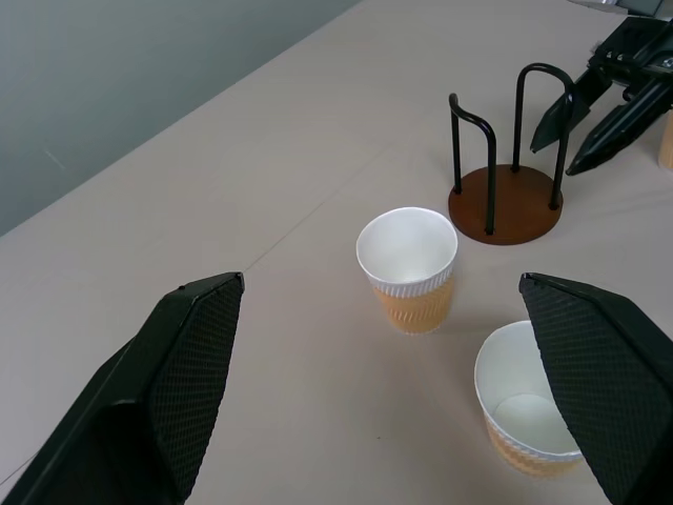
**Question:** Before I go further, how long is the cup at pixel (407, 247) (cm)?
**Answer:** Around 9.8 cm, longest side.

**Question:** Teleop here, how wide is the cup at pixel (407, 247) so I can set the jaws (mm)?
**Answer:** Something like 64 mm.

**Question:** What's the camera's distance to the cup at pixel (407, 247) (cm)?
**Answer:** Estimated at 32.9 cm.

